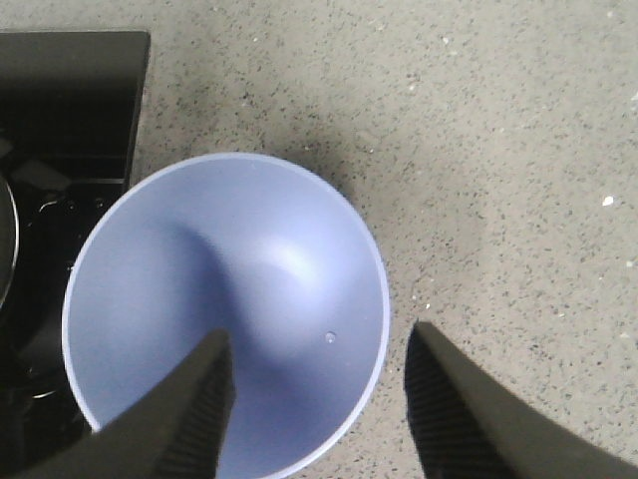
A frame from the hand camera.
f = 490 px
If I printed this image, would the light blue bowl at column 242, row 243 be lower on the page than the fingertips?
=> no
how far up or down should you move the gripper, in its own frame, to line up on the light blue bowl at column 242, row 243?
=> 1.4 in down
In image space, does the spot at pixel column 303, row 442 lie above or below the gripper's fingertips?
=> below
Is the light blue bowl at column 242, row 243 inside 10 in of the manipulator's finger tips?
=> yes
